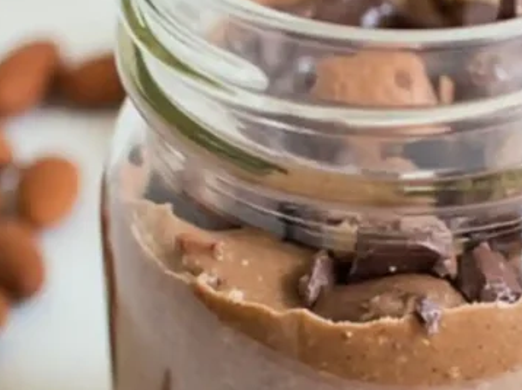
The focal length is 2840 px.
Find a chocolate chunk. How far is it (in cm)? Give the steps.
Position in the image: (403, 248)
Opposite edges: (355, 255), (452, 243)
Apparent span = sqrt((452 - 355)^2 + (255 - 243)^2) = 98 px
Physical span ≈ 1.3 cm
Distance = focal length * physical span / apparent span = 2840 * 1.3 / 98 = 37.7 cm
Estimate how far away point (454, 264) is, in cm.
37.4
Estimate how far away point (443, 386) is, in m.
0.372
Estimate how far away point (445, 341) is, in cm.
36.9
